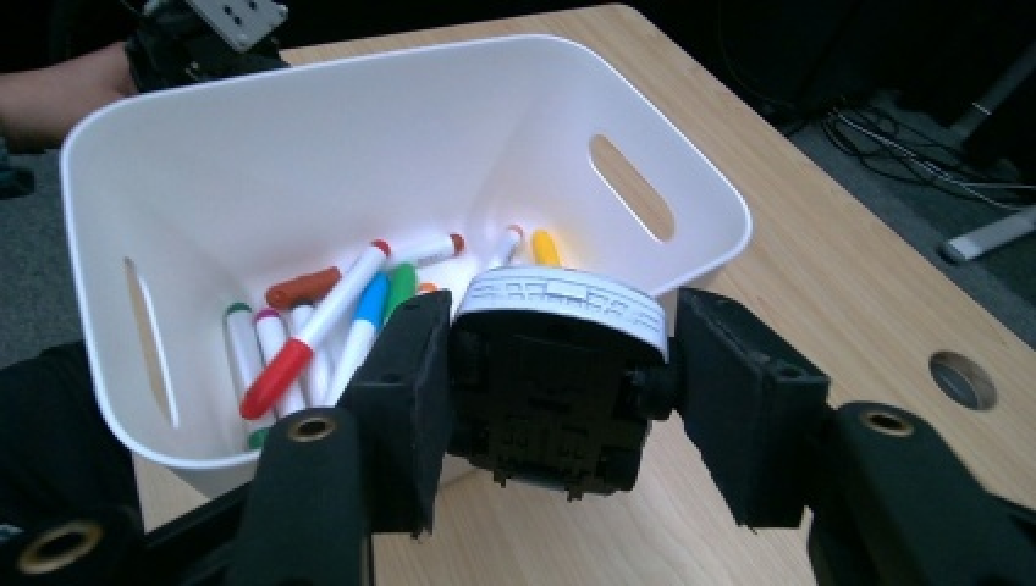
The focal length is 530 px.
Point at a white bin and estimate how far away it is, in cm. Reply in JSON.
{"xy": [238, 179], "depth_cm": 27.5}
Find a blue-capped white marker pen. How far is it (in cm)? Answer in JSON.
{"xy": [367, 313], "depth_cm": 32.2}
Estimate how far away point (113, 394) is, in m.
0.155
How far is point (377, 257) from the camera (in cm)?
33.9
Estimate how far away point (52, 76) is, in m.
0.338
